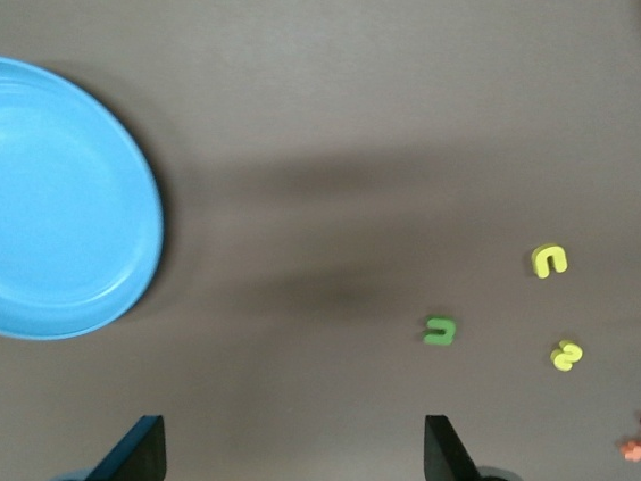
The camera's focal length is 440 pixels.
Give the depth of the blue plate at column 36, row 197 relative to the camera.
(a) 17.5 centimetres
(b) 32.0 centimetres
(b) 32.0 centimetres

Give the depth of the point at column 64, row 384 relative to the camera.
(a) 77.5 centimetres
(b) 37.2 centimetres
(b) 37.2 centimetres

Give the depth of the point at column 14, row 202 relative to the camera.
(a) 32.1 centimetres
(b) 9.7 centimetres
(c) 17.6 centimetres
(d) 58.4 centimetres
(a) 32.1 centimetres

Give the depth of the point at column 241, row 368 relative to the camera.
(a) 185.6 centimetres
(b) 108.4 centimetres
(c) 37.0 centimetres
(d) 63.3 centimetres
(c) 37.0 centimetres

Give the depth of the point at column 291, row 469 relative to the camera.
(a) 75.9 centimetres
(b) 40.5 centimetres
(b) 40.5 centimetres

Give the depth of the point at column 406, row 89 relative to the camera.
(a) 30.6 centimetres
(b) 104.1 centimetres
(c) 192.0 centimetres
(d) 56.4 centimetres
(a) 30.6 centimetres

